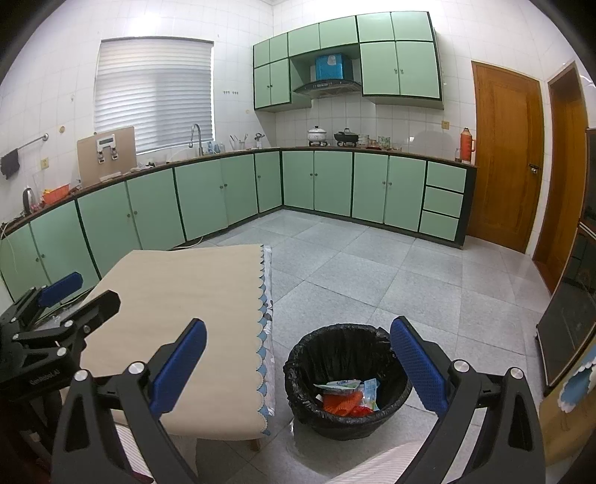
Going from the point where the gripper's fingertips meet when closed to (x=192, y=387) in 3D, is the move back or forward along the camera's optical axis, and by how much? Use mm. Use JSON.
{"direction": "forward", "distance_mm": 152}

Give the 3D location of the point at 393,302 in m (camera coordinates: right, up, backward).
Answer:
(0.547, -0.281, -1.214)

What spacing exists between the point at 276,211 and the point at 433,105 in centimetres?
225.4

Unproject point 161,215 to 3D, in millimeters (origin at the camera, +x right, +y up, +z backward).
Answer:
(-1147, 318, -1655)

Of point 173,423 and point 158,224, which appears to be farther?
point 158,224

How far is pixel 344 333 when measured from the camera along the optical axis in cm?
66.8

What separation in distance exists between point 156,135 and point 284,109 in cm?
179.9

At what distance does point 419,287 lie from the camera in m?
1.317

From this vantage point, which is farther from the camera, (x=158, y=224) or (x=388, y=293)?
(x=158, y=224)

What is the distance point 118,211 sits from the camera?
1.320 m

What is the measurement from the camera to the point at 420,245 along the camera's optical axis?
1864mm

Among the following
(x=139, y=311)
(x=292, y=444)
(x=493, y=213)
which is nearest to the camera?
(x=139, y=311)

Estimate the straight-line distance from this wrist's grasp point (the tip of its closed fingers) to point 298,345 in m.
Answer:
0.545

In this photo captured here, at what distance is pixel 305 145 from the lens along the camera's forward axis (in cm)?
293.2

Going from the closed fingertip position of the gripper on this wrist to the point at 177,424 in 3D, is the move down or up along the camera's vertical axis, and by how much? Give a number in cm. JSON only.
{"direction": "down", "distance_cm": 20.8}

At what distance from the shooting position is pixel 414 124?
2.014m

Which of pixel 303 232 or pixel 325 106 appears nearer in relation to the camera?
pixel 303 232

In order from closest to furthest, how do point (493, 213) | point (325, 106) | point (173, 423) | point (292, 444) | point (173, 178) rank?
point (173, 423), point (292, 444), point (173, 178), point (493, 213), point (325, 106)

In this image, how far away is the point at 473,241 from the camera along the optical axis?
192.7cm

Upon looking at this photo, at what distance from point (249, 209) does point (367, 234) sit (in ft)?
4.205

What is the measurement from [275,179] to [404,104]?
1.781 metres

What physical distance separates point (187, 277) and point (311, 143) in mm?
2471

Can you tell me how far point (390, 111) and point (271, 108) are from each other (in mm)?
1570

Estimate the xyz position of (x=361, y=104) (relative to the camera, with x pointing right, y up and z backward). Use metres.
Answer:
(0.757, 1.798, -2.255)

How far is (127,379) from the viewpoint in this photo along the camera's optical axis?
0.056 m

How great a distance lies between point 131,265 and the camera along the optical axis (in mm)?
638

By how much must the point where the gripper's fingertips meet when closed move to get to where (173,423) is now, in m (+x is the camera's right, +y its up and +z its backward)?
(-0.181, -0.207, -0.094)
